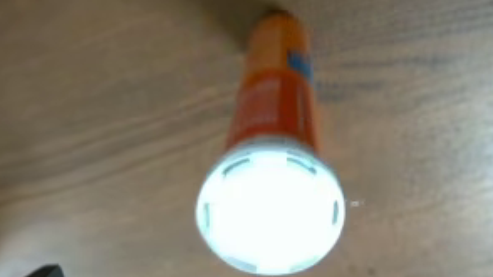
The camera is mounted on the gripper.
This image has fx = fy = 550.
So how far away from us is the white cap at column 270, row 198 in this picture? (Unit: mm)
124 mm
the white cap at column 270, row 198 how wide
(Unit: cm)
3.3 cm
